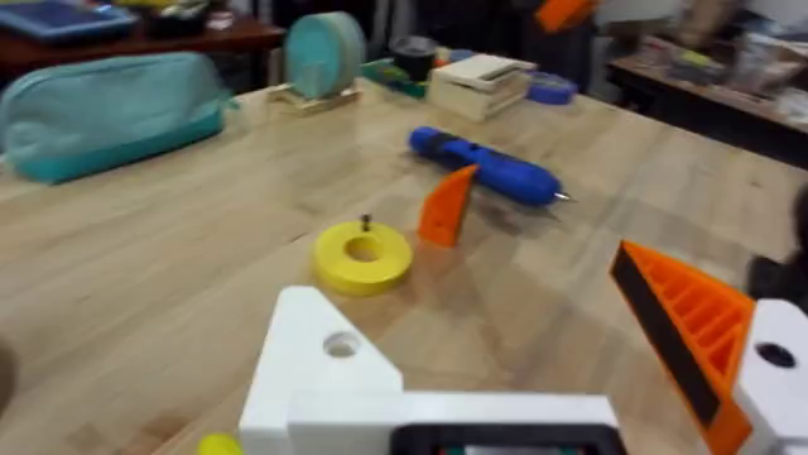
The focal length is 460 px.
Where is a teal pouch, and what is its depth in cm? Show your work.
Pixel: (114, 108)
Edges: (99, 60), (127, 163)
Apparent span = sqrt((127 - 99)^2 + (163 - 60)^2) = 107 px
Actual span: about 10.8 cm
Distance = focal length * actual span / apparent span = 460 * 10.8 / 107 = 46.4 cm
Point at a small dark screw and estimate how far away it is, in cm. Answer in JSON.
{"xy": [366, 224], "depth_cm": 44.5}
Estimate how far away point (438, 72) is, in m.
0.758
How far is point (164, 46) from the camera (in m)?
1.144
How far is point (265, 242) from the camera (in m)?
0.438
